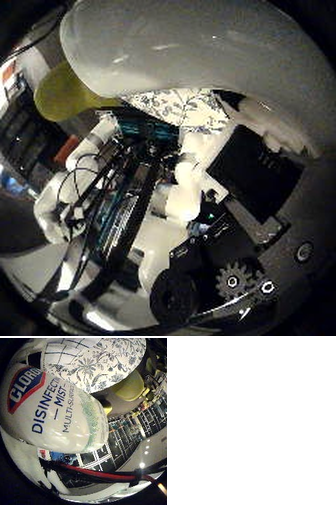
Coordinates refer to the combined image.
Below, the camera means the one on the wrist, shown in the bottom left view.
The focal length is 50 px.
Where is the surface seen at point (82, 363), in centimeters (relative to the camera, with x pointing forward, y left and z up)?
(15.4, 2.0, 27.0)

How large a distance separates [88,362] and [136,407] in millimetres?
5320

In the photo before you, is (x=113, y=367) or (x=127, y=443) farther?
(x=127, y=443)

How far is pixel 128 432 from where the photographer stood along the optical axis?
3.724m

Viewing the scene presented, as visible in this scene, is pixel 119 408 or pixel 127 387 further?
pixel 119 408

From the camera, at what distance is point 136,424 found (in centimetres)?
336.5

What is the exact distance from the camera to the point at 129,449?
12.105 feet

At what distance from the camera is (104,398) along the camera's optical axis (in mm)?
1513

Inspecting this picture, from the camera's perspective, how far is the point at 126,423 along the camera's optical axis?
3.631 metres

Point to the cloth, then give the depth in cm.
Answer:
(97, 362), 15.0 cm

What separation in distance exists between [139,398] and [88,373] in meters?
3.864

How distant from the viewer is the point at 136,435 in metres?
3.457

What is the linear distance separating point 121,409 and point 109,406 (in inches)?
65.16

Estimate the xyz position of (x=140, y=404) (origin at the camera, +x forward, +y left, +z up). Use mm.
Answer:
(2766, -4954, 1175)

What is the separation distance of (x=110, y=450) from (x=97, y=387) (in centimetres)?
490.5

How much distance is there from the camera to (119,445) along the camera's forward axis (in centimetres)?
379.1

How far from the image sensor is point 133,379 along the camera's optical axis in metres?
0.316

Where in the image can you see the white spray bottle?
(51, 407)

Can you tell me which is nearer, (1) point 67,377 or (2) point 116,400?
(1) point 67,377
